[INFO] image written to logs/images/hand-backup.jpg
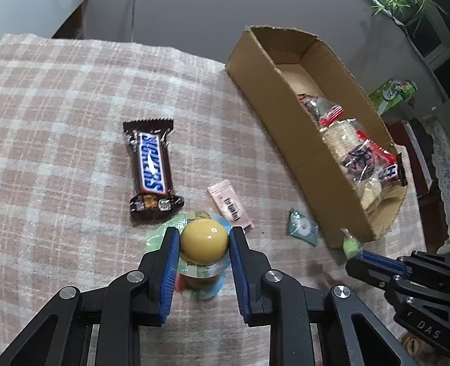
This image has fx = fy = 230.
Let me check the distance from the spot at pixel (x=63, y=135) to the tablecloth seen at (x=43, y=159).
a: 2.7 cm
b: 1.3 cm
a

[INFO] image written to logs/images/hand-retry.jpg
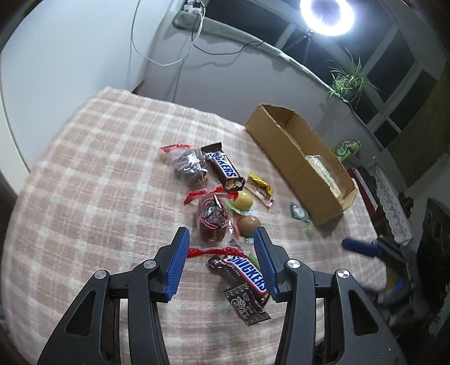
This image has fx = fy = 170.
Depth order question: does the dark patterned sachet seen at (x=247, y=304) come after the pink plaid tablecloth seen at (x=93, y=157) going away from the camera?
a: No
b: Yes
a

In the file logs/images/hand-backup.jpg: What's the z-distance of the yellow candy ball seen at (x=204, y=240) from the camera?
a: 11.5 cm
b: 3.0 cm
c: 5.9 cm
a

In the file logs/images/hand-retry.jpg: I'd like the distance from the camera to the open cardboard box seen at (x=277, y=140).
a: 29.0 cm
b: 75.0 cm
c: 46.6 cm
a

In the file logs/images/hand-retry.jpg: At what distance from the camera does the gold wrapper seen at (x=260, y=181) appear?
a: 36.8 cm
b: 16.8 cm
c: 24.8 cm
c

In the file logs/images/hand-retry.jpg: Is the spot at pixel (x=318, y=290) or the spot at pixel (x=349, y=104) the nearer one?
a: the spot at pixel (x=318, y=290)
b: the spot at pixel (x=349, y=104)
a

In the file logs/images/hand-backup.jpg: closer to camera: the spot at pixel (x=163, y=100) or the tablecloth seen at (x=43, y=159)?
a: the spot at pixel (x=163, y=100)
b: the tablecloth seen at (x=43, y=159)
b

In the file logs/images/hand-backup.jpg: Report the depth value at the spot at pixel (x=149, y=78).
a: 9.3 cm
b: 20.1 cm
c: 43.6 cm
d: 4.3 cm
b

